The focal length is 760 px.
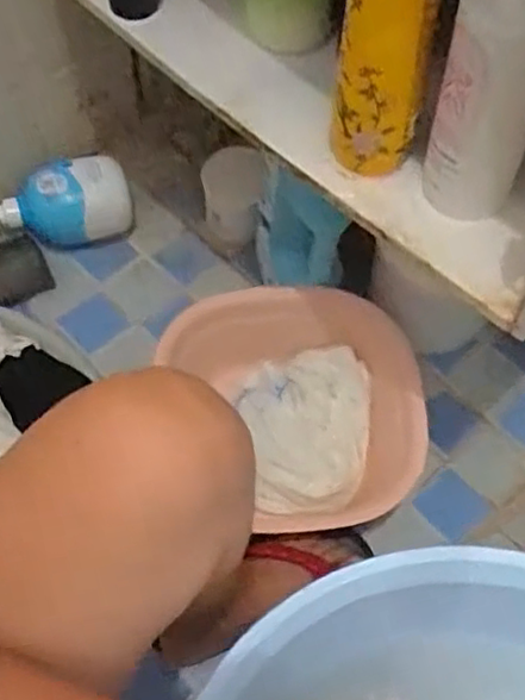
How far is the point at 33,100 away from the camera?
0.979 m

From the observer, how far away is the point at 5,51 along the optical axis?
36.09 inches

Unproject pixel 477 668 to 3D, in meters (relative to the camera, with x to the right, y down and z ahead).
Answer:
(0.155, 0.228, 0.521)

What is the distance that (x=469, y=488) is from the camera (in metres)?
0.866

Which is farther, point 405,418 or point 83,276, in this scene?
point 83,276

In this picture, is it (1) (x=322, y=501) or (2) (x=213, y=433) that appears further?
(1) (x=322, y=501)

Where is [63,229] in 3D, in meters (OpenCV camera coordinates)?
(-0.243, -0.143, 0.955)

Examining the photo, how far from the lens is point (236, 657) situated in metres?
0.447

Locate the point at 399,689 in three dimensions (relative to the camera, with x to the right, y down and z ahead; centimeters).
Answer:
(9.9, 24.5, 52.2)

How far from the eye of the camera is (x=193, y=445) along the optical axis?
1.219 feet

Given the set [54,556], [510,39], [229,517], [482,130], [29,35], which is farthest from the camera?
[29,35]

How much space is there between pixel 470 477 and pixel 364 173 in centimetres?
41.1

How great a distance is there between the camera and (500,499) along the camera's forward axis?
85.6 cm

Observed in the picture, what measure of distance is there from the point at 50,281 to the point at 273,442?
0.352 meters

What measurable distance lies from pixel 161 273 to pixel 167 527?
2.104 feet

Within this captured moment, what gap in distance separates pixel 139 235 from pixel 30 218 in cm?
15.4

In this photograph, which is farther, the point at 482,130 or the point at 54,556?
the point at 482,130

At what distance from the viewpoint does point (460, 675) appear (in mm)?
522

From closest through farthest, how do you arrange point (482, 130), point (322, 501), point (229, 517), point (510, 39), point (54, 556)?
1. point (54, 556)
2. point (229, 517)
3. point (510, 39)
4. point (482, 130)
5. point (322, 501)

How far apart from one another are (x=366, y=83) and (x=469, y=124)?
0.075 meters

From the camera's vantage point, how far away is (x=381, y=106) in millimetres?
563

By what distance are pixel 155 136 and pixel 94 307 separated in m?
0.292

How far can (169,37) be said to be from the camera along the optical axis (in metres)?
0.711
